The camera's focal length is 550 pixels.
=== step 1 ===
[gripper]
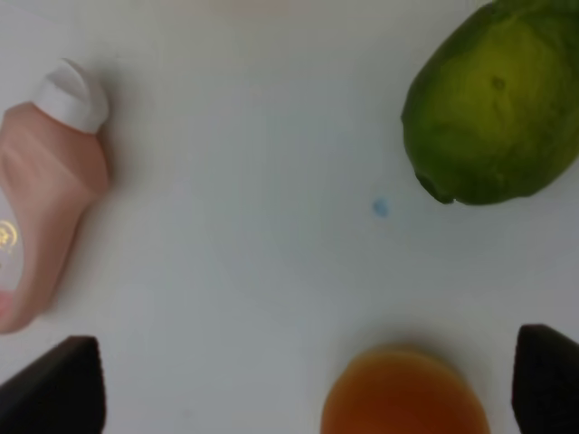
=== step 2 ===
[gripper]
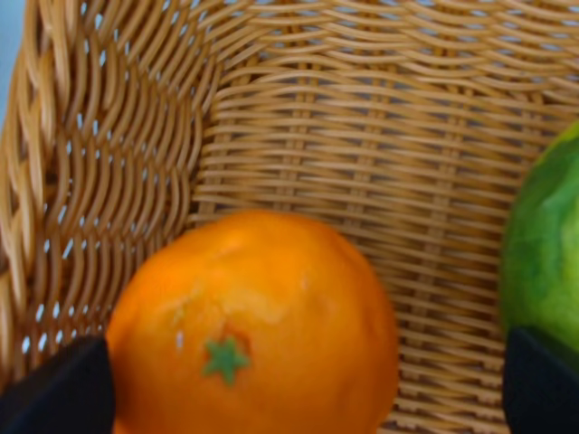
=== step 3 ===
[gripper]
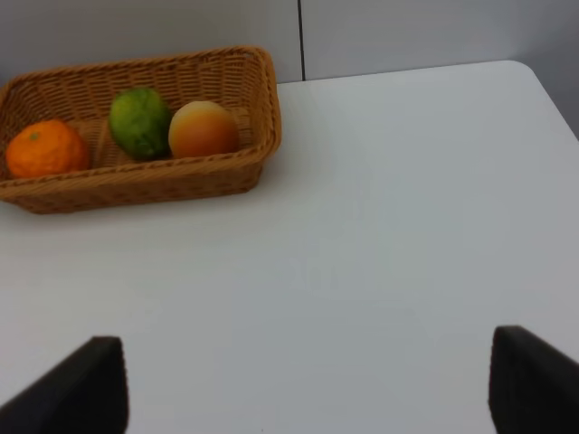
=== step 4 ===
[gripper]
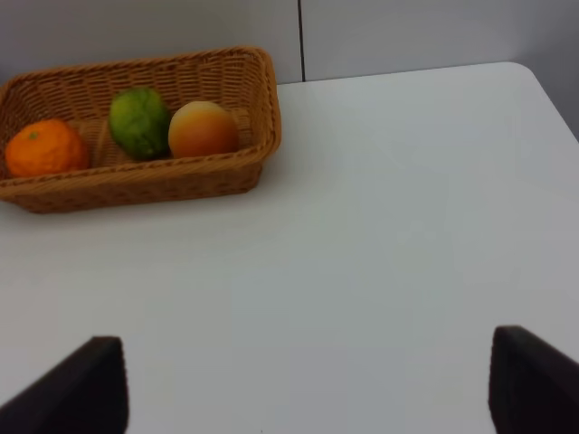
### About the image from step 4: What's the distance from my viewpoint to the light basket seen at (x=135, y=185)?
51.5cm

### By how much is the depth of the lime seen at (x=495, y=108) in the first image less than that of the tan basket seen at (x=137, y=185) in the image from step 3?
33.2cm

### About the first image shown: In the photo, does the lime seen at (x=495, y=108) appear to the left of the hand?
nope

